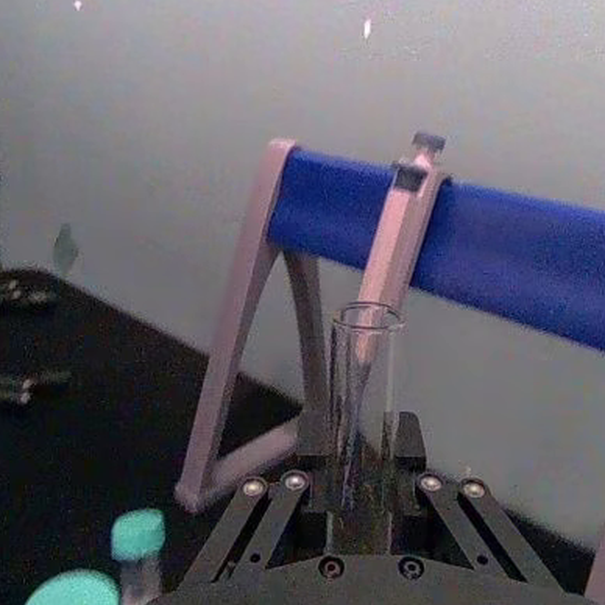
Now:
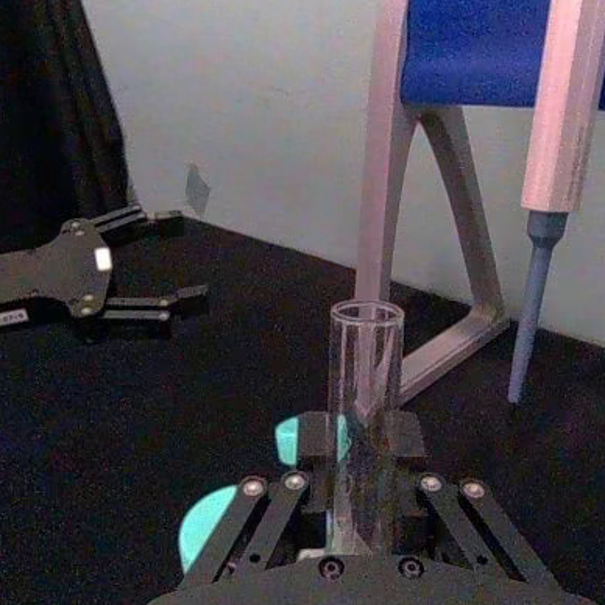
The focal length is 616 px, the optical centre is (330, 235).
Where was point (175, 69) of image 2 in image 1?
[66, 134]
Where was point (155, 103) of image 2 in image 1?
[38, 159]
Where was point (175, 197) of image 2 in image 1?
[41, 250]
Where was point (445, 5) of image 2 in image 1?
[313, 174]
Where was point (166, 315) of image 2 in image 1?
[28, 397]
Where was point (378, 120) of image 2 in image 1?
[246, 251]
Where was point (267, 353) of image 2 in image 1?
[111, 430]
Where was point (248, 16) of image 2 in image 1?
[148, 109]
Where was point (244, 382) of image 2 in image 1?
[84, 458]
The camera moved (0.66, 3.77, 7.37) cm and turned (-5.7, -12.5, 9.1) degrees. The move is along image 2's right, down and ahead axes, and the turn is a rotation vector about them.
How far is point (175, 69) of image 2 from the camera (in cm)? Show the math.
Same point in image 1: (66, 134)
Lens distortion: small
With the camera's turn undone = (66, 134) rotated by (5.7, 12.5, -9.1) degrees = (194, 110)
Shift in y = 110 - 69 = 41 px
Pixels from centre = 110 - 235 = -125 px
Depth = (focal length * move down - pixels from centre * move ahead) / shift = (616 * 3.77 - (-125) * 7.37) / 41 = (2322.32 - (-921.25)) / 41 = 3243.57 / 41 = 79.1 cm
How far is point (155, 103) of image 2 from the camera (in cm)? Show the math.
Same point in image 1: (38, 159)
Lens distortion: small
With the camera's turn undone = (38, 159) rotated by (5.7, 12.5, -9.1) degrees = (174, 138)
Shift in y = 138 - 103 = 35 px
Pixels from centre = 138 - 235 = -97 px
Depth = (focal length * move down - pixels from centre * move ahead) / shift = (616 * 3.77 - (-97) * 7.37) / 35 = (2322.32 - (-714.89)) / 35 = 3037.21 / 35 = 86.8 cm
